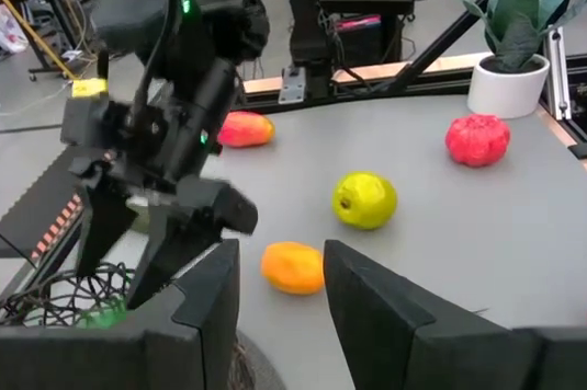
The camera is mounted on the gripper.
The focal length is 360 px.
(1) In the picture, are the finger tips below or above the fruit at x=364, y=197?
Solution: below
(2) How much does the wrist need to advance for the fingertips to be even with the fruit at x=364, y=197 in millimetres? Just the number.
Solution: 288
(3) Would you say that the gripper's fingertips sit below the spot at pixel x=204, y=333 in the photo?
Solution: no
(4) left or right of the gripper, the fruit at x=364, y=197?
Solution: right
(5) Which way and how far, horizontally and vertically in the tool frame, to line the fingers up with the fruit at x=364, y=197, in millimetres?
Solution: right by 119 and down by 86
